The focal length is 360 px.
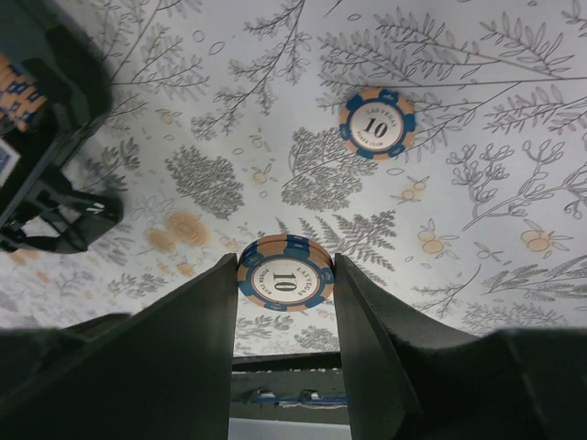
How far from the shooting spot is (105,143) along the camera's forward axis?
0.268 m

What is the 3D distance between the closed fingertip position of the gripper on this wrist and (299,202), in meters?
0.100

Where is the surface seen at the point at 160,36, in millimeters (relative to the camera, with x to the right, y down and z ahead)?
(-74, -104, 200)

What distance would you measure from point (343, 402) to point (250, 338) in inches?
5.14

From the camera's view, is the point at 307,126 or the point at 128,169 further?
the point at 128,169

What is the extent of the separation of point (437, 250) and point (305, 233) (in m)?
0.090

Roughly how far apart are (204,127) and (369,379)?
0.192m

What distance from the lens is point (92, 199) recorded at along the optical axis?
0.276 m

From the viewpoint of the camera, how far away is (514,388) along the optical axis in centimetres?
3.6

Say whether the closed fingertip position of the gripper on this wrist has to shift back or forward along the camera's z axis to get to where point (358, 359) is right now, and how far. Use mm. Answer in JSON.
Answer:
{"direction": "back", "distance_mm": 54}

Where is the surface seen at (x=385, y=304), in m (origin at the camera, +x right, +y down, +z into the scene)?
(0.024, 0.021, 0.091)

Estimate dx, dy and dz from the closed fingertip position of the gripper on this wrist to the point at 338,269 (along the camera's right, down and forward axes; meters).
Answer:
(0.019, 0.000, -0.020)

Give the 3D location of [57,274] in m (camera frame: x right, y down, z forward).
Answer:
(-0.292, 0.066, 0.443)

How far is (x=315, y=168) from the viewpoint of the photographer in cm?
22.4

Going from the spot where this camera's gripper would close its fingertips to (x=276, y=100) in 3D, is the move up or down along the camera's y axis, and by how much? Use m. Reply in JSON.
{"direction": "up", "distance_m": 0.086}

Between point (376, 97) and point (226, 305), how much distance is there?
130 millimetres

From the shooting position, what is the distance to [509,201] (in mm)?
196

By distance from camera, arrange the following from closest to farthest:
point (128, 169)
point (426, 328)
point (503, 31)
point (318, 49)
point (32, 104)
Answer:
point (426, 328), point (503, 31), point (318, 49), point (32, 104), point (128, 169)

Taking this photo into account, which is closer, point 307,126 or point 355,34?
point 355,34

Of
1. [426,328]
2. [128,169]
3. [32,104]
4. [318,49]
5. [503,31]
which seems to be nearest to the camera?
[426,328]

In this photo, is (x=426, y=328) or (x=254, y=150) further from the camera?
(x=254, y=150)

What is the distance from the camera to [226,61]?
0.198m

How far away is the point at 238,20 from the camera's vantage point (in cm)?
18.1

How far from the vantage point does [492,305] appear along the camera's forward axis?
24.9 centimetres

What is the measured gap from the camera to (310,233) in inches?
10.25

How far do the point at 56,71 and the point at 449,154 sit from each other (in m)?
0.215

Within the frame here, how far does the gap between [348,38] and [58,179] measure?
218 mm
